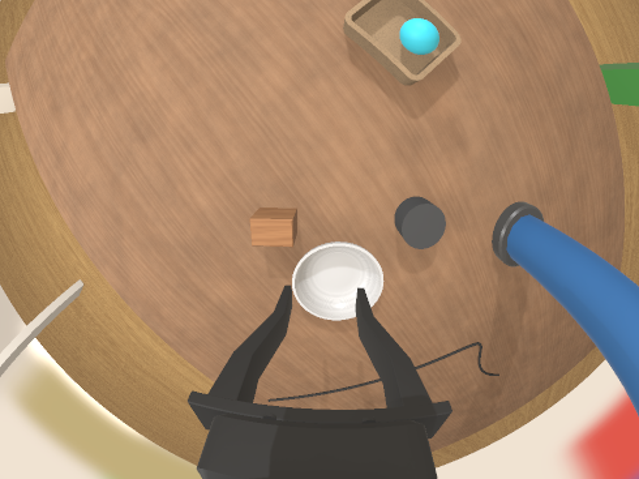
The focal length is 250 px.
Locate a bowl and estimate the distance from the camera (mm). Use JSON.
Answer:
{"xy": [335, 279], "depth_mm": 304}

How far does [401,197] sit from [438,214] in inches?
1.85

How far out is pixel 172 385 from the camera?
1.593m

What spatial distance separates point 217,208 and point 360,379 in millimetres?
355

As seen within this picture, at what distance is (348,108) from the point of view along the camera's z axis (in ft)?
0.759

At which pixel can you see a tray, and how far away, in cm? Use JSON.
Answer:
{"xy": [387, 30], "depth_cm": 19.2}

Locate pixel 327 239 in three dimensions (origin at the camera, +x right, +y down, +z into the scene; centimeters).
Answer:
(1.0, 0.0, 28.8)

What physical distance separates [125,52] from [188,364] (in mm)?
1800

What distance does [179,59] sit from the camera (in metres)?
0.205

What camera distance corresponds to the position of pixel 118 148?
24.4 centimetres

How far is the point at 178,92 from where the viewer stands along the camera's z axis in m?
0.221

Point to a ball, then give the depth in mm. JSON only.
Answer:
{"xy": [419, 37], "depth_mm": 165}

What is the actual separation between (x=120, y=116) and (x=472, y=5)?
45.8cm

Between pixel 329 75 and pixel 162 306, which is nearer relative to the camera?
pixel 329 75

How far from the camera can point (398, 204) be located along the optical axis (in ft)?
0.883

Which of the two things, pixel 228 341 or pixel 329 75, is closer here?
pixel 329 75

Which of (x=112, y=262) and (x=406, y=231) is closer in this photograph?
(x=406, y=231)

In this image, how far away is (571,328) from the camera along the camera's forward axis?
0.364 m

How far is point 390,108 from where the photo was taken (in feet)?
0.752

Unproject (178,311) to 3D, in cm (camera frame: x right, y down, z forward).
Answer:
(-22.1, 11.2, 34.1)

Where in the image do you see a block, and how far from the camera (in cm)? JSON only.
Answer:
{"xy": [274, 226], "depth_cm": 24.0}

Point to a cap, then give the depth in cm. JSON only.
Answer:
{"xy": [420, 222], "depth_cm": 24.4}
